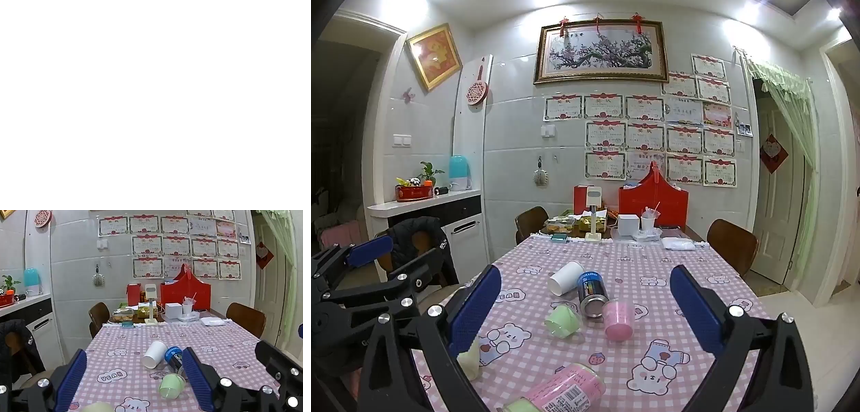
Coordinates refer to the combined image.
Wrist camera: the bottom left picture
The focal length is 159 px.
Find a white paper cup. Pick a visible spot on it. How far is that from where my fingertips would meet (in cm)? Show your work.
Where the fingertips would meet: pixel (133, 350), depth ≈ 13.1 cm
White paper cup: pixel (154, 353), depth ≈ 50.6 cm
Forward = object depth − fingertip depth = 50.6 − 13.1 = 37.5 cm
Right of the fingertips ≈ 7.0 cm
Down from the fingertips ≈ 11.1 cm
Straight-line distance = √(forward² + right² + down²) = √(37.5² + 7.0² + 11.1²) = 39.7 cm
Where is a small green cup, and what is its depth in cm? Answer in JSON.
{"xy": [171, 385], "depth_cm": 34.8}
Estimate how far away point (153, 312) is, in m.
1.033
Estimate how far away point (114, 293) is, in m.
1.447
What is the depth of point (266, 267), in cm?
170.5
